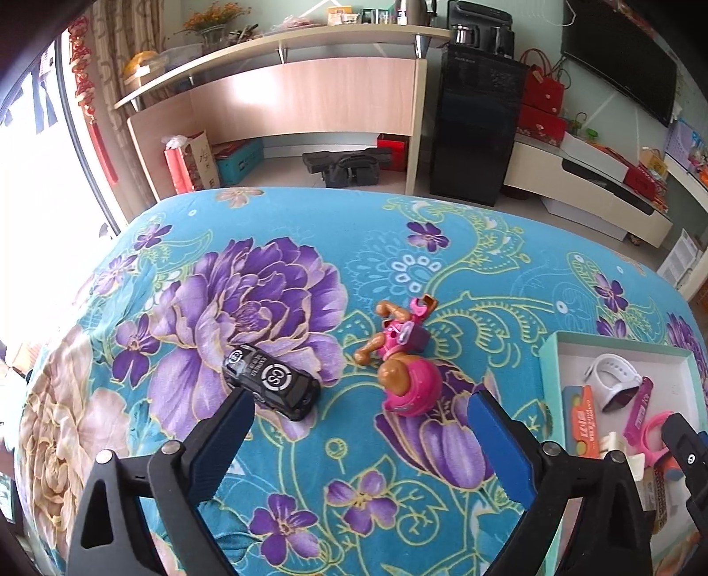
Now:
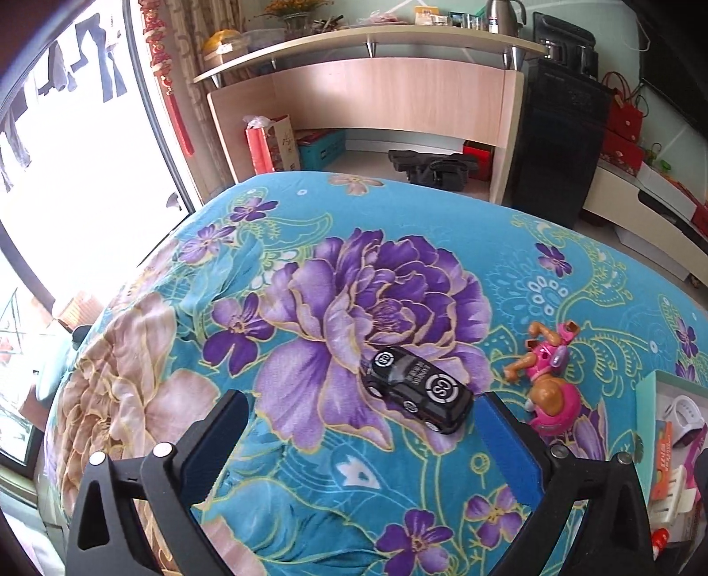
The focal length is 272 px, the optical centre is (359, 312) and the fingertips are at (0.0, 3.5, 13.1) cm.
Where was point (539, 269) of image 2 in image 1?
[407, 248]
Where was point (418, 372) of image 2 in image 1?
[256, 364]
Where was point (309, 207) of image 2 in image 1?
[196, 226]
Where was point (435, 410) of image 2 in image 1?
[274, 399]
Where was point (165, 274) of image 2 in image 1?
[84, 307]
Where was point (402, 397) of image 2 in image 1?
[249, 389]
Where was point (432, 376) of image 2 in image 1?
[267, 367]
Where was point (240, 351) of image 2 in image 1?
[137, 366]
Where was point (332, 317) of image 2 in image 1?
[202, 326]
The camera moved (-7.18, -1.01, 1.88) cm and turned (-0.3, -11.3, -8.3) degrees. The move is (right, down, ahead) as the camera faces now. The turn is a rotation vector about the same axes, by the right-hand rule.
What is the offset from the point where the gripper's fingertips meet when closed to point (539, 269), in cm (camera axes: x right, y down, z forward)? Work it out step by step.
Same point in image 1: (407, 248)
Lens distortion: too large to triangulate
Depth by eye ≈ 22.2 cm
Right of the camera ≈ 17.6 cm
Down from the camera ≈ -4.2 cm
Offset = (right, down, depth) - fingertips = (17.6, -4.2, 22.2) - (0.0, 3.5, 13.1) = (17.6, -7.7, 9.1) cm
If I closed now, would that point be between the fingertips? no
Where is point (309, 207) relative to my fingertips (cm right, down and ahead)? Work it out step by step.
Same point in image 1: (196, 226)
Lens distortion: too large to triangulate
Depth by eye ≈ 31.4 cm
Right of the camera ≈ -6.1 cm
Down from the camera ≈ -13.0 cm
Offset = (right, down, depth) - fingertips = (-6.1, -13.0, 31.4) - (0.0, 3.5, 13.1) = (-6.1, -16.5, 18.3) cm
If I closed now, would that point be between the fingertips? no
